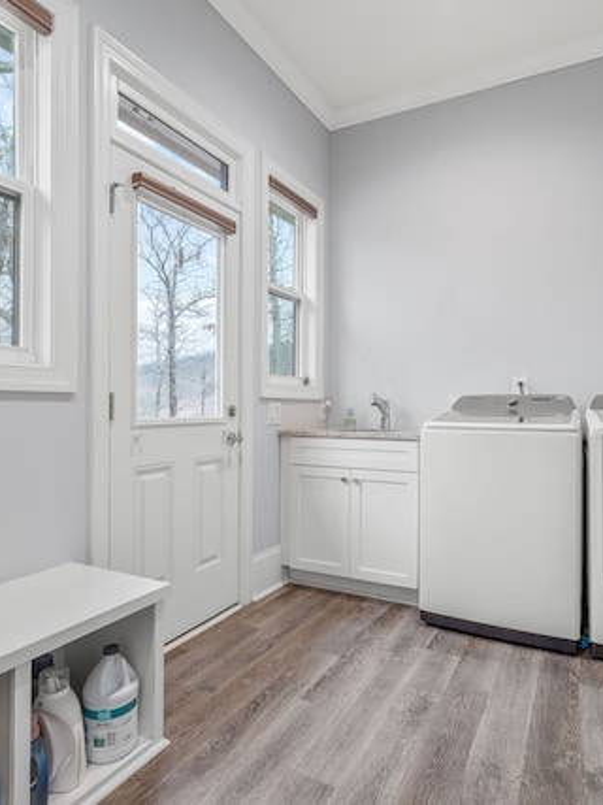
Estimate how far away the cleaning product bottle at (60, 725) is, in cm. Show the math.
Edge pixels: (51, 666), (71, 791)
Actual span ≈ 31.6 cm
Span in the image = sqrt((71 - 51)^2 + (791 - 666)^2) = 127 px
Focal length ≈ 520 px
Depth = focal length * actual span / span in the image = 520 * 31.6 / 127 = 129.4 cm
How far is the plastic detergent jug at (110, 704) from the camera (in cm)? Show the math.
Edge pixels: (110, 642), (110, 763)
Actual span ≈ 32.2 cm
Span in the image = 763 - 642 = 121 px
Depth = focal length * actual span / span in the image = 520 * 32.2 / 121 = 138.4 cm
